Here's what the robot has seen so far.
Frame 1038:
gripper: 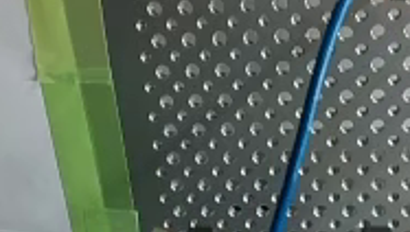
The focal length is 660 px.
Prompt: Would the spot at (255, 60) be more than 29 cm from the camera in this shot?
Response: Yes

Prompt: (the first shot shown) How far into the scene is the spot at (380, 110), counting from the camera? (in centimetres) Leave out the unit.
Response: 41.8

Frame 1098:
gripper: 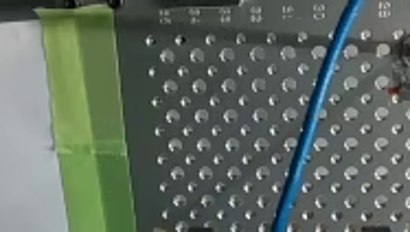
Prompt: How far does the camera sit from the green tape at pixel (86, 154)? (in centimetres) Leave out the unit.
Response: 47.2

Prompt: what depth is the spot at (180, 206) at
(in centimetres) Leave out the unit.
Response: 46.4

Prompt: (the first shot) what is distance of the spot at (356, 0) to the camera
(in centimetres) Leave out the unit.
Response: 40.4

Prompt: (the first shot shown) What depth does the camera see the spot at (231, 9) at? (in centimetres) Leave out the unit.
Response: 42.3

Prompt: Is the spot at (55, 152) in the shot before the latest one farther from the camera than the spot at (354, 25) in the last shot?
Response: Yes

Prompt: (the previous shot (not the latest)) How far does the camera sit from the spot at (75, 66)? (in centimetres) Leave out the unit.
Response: 45.6

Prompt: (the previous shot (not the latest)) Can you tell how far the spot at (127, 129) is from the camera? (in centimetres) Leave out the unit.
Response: 46.1

